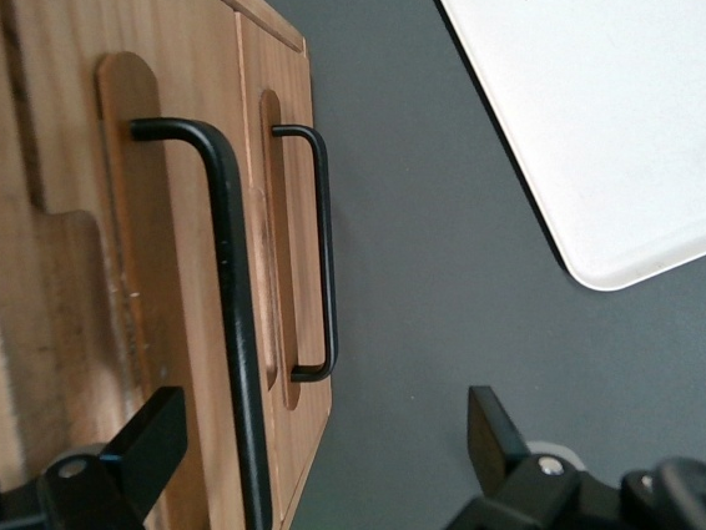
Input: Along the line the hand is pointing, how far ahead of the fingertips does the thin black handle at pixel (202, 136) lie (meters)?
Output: 0.008 meters
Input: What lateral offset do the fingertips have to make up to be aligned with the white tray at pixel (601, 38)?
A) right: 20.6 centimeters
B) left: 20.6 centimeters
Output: A
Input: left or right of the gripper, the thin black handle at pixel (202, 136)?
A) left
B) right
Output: A
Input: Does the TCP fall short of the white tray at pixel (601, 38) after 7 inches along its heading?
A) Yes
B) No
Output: A
